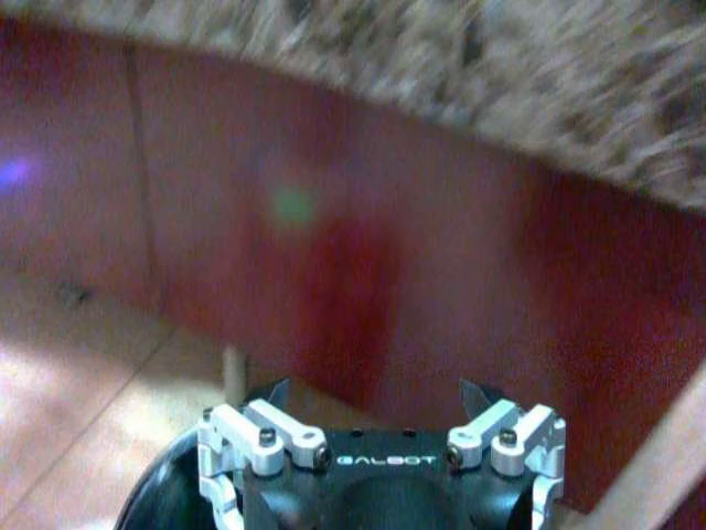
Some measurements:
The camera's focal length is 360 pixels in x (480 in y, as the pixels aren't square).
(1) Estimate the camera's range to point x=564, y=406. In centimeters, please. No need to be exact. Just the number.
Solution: 45
